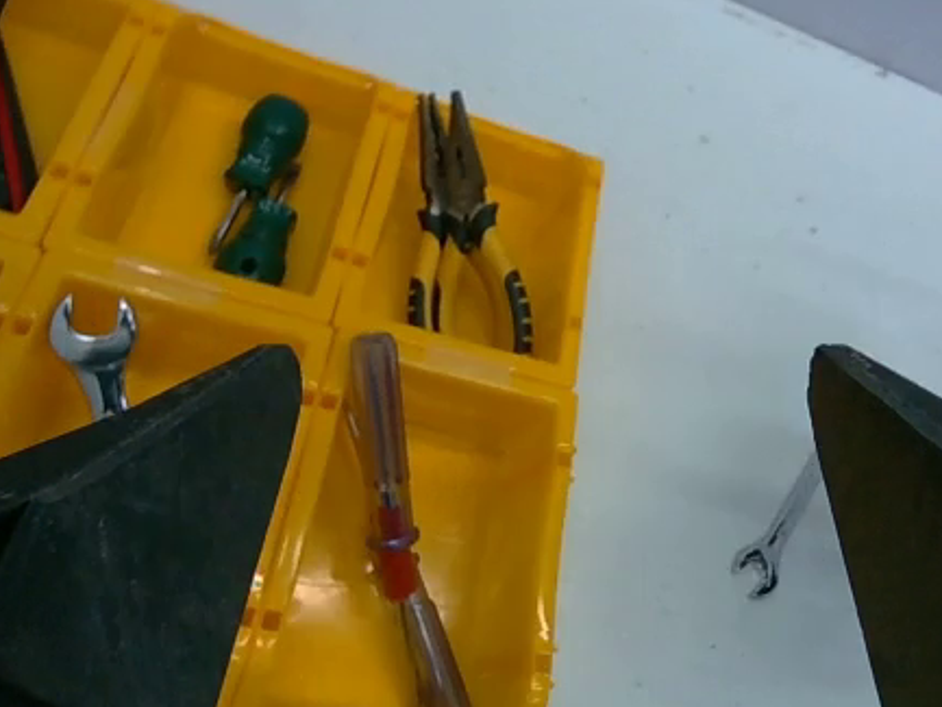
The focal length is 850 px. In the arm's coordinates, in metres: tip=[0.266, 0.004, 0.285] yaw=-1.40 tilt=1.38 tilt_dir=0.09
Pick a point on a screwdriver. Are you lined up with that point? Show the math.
Screwdriver: pixel (277, 125)
Going straight down, the gripper lands at: (308, 576)
Gap right in the image ≈ -0.052 m
Gap up in the image ≈ 0.224 m
Image right, in the arm's axes = (cos(yaw), sin(yaw)) = (cos(-1.40), sin(-1.40)) = (0.170, -0.985)
Image up, in the arm's axes = (-sin(yaw), cos(yaw)) = (0.985, 0.170)
Move = gap right * image right + gap up * image up = -0.052 * (0.170, -0.985) + 0.224 * (0.985, 0.170) = (0.212, 0.089) m
Goal = tip + move = (0.266, 0.004) + (0.212, 0.089) = (0.478, 0.093) m
Length of the move = sqrt(0.212^2 + 0.089^2) = 0.230 m
Lined up (within 0.02 m)? 0.230 >= 0.02, so no
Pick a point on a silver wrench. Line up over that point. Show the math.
Silver wrench: pixel (96, 360)
Going straight down, the gripper lands at: (308, 576)
Gap right in the image ≈ -0.102 m
Gap up in the image ≈ 0.070 m
Image right, in the arm's axes = (cos(yaw), sin(yaw)) = (cos(-1.40), sin(-1.40)) = (0.170, -0.985)
Image up, in the arm's axes = (-sin(yaw), cos(yaw)) = (0.985, 0.170)
Move = gap right * image right + gap up * image up = -0.102 * (0.170, -0.985) + 0.070 * (0.985, 0.170) = (0.052, 0.112) m
Goal = tip + move = (0.266, 0.004) + (0.052, 0.112) = (0.318, 0.116) m
Length of the move = sqrt(0.052^2 + 0.112^2) = 0.123 m
Lined up before moving (within 0.02 m)? 0.123 >= 0.02, so no
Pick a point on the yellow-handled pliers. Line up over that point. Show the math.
Yellow-handled pliers: pixel (455, 214)
Going straight down, the gripper lands at: (308, 576)
Gap right in the image ≈ 0.046 m
Gap up in the image ≈ 0.183 m
Image right, in the arm's axes = (cos(yaw), sin(yaw)) = (cos(-1.40), sin(-1.40)) = (0.170, -0.985)
Image up, in the arm's axes = (-sin(yaw), cos(yaw)) = (0.985, 0.170)
Move = gap right * image right + gap up * image up = 0.046 * (0.170, -0.985) + 0.183 * (0.985, 0.170) = (0.188, -0.014) m
Goal = tip + move = (0.266, 0.004) + (0.188, -0.014) = (0.454, -0.010) m
Length of the move = sqrt(0.188^2 + (-0.014)^2) = 0.189 m
Lined up before moving (within 0.02 m)? 0.189 >= 0.02, so no
